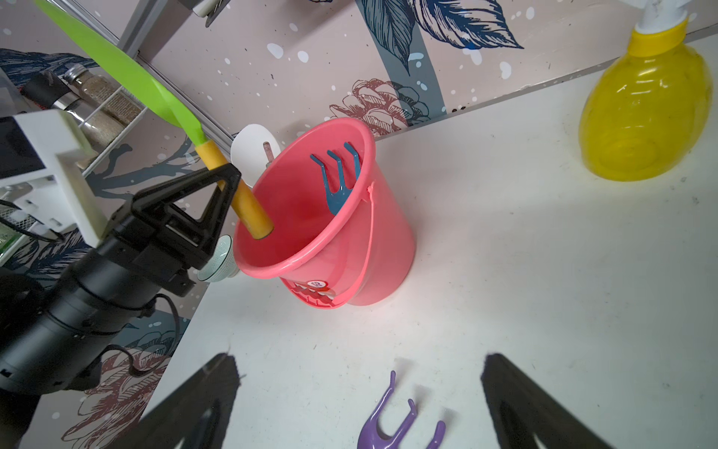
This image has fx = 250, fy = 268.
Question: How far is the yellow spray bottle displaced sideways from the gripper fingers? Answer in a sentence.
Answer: The left/right gap between the gripper fingers and the yellow spray bottle measures 249 mm to the right.

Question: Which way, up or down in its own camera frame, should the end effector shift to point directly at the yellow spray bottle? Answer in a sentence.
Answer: For the fingers to point right at the yellow spray bottle, the wrist-cam view says move up.

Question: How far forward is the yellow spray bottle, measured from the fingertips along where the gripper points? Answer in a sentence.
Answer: Ignoring sideways offset, the yellow spray bottle is ahead of the fingertips along the approach axis by 177 mm.

